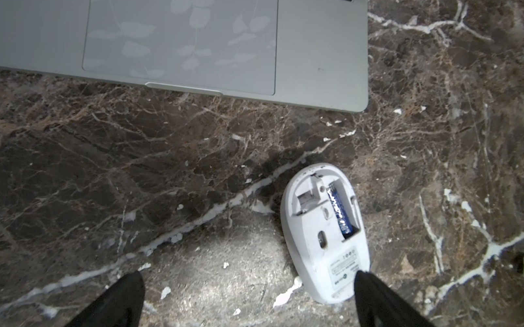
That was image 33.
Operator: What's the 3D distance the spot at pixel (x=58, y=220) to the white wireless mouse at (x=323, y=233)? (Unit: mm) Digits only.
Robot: 179
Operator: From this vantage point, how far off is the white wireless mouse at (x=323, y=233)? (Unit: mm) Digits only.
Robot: 157
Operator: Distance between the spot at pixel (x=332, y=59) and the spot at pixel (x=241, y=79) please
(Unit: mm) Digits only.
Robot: 81
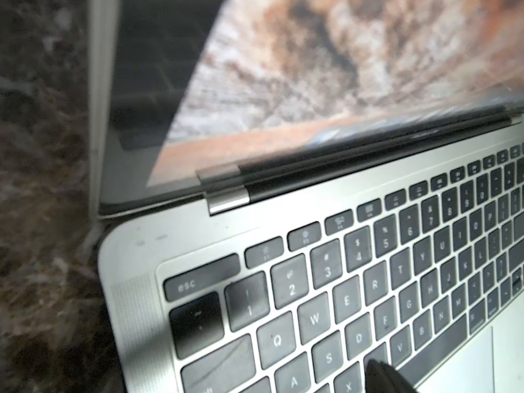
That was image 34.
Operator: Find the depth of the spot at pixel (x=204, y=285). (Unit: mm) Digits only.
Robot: 101
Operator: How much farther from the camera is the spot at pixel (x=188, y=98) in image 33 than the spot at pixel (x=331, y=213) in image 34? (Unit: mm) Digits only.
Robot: 31
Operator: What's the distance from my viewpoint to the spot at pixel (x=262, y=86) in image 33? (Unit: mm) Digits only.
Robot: 176
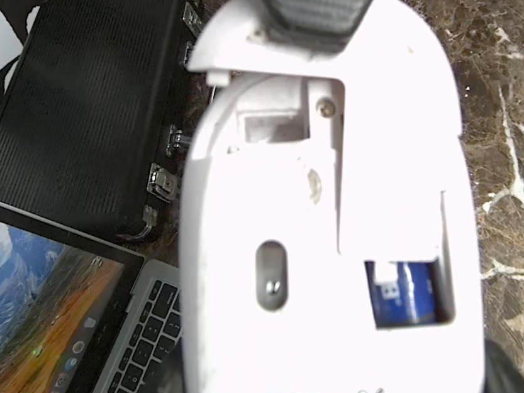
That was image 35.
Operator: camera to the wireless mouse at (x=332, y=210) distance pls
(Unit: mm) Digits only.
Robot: 77
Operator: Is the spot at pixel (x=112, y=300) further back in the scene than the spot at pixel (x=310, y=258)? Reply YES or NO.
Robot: YES
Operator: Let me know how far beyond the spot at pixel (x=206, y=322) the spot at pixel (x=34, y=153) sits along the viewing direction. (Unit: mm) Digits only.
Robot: 401
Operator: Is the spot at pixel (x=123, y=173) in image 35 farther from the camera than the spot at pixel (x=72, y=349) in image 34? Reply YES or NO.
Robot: YES
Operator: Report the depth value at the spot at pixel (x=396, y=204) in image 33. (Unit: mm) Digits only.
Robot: 209
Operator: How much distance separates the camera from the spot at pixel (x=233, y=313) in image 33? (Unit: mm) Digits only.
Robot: 166
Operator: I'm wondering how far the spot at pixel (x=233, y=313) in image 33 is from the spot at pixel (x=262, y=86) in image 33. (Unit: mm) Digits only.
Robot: 165
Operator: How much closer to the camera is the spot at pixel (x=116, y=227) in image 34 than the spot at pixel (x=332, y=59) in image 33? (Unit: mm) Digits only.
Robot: 100
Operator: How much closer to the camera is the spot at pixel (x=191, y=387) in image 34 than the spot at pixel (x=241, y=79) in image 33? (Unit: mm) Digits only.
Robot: 74
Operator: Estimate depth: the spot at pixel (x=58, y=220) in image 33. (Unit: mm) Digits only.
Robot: 138
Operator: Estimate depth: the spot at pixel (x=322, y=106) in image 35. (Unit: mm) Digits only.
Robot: 75
